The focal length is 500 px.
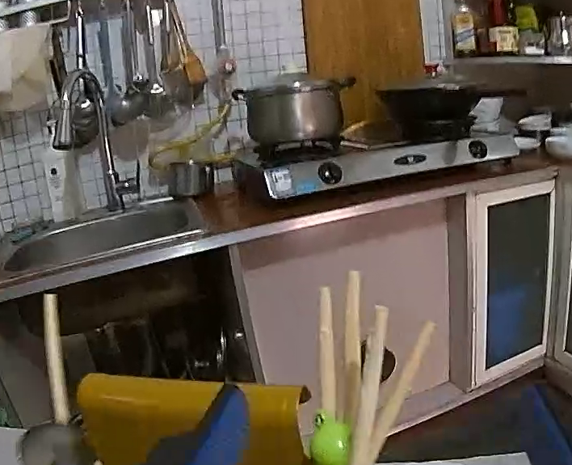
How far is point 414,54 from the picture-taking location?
162.7cm

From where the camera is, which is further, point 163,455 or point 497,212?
point 497,212

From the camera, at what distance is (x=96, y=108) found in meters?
1.258

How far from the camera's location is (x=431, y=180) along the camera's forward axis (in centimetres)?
116.9

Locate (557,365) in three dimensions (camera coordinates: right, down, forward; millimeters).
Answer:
(839, 418, 1354)

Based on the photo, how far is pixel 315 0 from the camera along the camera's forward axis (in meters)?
1.484

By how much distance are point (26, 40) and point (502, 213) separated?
53.68 inches

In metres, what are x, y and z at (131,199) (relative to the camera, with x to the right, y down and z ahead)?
(-0.449, -0.097, 1.391)

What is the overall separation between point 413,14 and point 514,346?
3.829 feet

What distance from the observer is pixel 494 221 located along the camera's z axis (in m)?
1.211

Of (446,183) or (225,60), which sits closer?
(446,183)

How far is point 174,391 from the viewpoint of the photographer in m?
0.198

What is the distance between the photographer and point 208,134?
4.830ft

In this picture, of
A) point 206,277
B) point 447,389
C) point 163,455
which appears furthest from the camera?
point 447,389

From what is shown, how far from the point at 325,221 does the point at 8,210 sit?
1002 mm

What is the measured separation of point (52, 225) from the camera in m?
1.325

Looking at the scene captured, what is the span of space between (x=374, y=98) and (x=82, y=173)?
3.154 feet

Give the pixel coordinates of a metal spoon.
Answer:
[52, 453]
